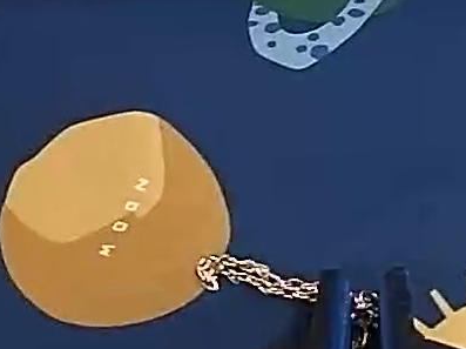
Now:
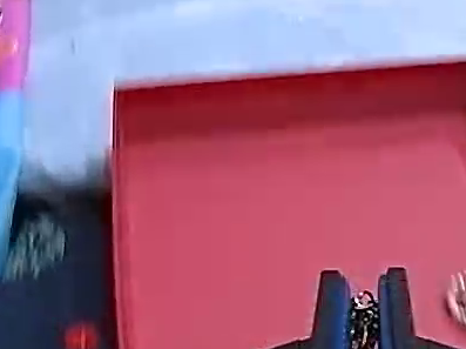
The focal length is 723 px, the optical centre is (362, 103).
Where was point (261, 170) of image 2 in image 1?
out of view
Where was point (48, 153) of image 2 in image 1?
out of view
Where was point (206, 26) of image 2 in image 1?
out of view
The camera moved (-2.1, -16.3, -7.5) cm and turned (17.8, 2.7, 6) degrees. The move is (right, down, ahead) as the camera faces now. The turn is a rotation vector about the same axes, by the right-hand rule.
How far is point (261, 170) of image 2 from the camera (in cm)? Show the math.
Same point in image 1: out of view, so can't triangulate
Estimated depth ≈ 42.3 cm
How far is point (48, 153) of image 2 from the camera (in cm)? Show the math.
Same point in image 1: out of view, so can't triangulate
Estimated depth ≈ 41.5 cm
